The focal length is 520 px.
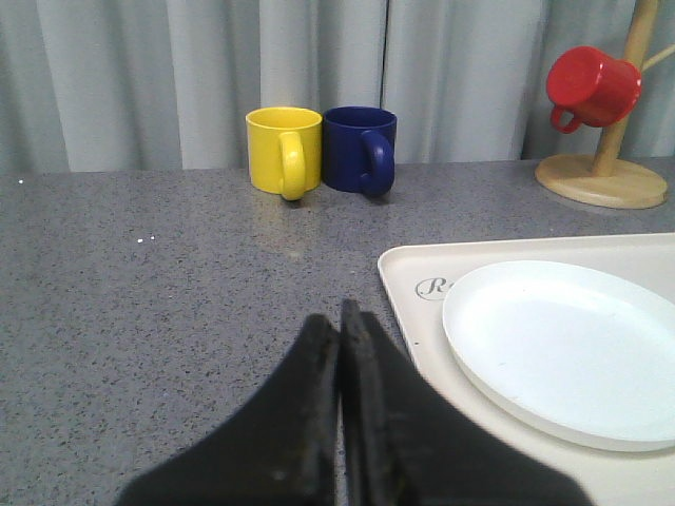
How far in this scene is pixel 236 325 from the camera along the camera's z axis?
0.395 m

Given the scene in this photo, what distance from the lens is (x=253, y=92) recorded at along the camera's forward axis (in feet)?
2.145

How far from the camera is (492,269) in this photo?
17.21 inches

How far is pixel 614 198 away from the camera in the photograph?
588 mm

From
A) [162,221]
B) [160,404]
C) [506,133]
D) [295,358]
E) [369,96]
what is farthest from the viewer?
[506,133]

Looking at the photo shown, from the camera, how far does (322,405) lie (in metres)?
0.082

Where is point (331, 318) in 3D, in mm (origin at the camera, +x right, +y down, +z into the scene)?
(-5, 70, 404)

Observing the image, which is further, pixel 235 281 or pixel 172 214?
pixel 172 214

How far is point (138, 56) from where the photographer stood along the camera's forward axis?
2.057 ft

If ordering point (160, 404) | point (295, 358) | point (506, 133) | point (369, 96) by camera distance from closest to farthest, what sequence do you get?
point (295, 358), point (160, 404), point (369, 96), point (506, 133)

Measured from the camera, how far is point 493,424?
318mm

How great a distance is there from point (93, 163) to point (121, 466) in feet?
1.528

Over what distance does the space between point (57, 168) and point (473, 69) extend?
0.549 meters

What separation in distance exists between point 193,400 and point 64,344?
0.381 ft

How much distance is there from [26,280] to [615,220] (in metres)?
0.579

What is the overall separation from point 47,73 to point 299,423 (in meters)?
0.674

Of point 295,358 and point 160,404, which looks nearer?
point 295,358

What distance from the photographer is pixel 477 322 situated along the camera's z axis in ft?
1.312

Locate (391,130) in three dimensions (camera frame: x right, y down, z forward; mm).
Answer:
(61, -114, 593)

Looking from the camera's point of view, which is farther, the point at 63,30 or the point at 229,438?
the point at 63,30

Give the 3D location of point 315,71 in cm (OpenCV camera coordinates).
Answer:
(-2.8, -19.9, 65.1)

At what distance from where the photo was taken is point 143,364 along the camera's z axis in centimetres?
35.7

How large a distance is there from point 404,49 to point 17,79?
46.9 centimetres
